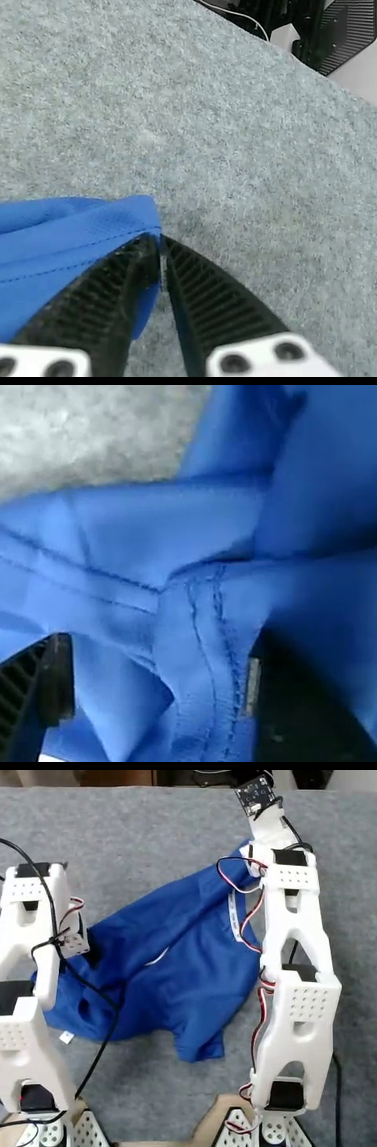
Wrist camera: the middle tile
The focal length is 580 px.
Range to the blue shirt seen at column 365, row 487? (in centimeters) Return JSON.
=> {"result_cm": 12.4}
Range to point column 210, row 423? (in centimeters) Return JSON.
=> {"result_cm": 11.9}
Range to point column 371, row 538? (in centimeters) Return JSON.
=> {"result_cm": 13.0}
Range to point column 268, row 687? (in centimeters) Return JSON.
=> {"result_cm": 11.1}
